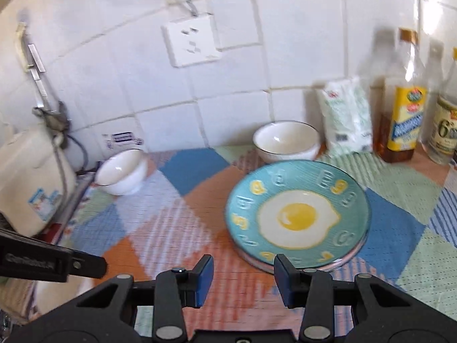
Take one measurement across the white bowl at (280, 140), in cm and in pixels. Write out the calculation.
True size ≈ 12.2 cm
Edge pixels: (254, 143), (320, 138)
Size in the image = √((320 - 254)² + (143 - 138)²) = 66 px
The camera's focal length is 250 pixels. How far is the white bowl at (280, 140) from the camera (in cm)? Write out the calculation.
Distance from the camera = focal length × true size / size in the image = 250 × 12.2 / 66 = 46.2 cm
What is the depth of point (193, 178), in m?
0.497
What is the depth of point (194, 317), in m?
0.298
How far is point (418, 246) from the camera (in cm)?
30.3
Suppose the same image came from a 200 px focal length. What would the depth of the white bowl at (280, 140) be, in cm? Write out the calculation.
Distance from the camera = focal length × true size / size in the image = 200 × 12.2 / 66 = 37.0 cm
